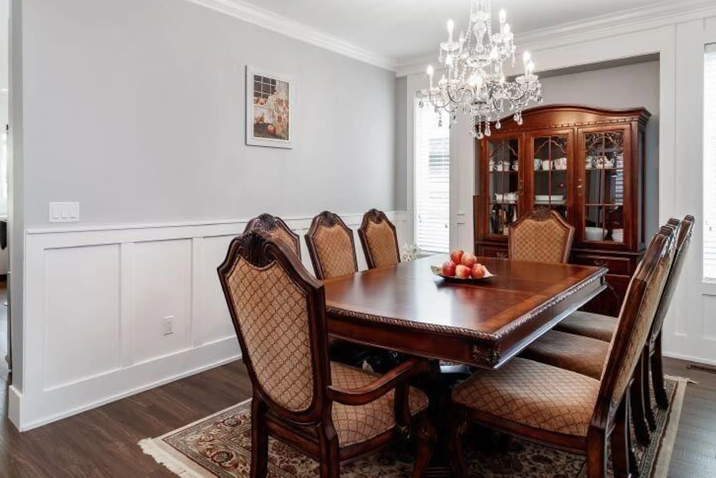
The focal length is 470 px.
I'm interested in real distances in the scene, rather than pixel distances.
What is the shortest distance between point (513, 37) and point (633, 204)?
1.61m

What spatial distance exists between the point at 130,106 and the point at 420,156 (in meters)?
3.09

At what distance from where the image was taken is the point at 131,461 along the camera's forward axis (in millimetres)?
2185

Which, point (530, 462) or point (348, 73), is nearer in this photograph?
point (530, 462)

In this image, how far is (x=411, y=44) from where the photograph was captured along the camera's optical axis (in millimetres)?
4485

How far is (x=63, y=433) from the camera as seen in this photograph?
94.5 inches

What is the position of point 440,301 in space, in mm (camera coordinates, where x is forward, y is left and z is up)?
(2074, -348, -263)

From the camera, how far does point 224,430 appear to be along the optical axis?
2488mm

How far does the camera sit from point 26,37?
226cm

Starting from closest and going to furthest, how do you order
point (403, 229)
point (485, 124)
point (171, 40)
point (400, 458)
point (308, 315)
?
point (308, 315) → point (400, 458) → point (171, 40) → point (485, 124) → point (403, 229)

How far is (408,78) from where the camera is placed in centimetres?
504

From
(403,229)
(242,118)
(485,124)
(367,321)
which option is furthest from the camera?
(403,229)

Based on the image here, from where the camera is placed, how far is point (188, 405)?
280 centimetres

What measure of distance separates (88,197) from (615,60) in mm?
4101

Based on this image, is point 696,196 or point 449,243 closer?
point 696,196

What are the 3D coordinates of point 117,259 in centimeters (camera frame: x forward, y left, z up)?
(277, 148, -13)

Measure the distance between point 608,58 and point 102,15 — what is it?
3.81m

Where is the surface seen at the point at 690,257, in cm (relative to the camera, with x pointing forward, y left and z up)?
(375, -246, -12)

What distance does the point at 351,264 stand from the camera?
3240mm

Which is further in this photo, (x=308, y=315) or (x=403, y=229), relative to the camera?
(x=403, y=229)

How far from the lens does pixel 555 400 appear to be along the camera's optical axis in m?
1.80

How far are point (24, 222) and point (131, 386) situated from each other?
3.98ft

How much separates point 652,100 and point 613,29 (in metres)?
0.69
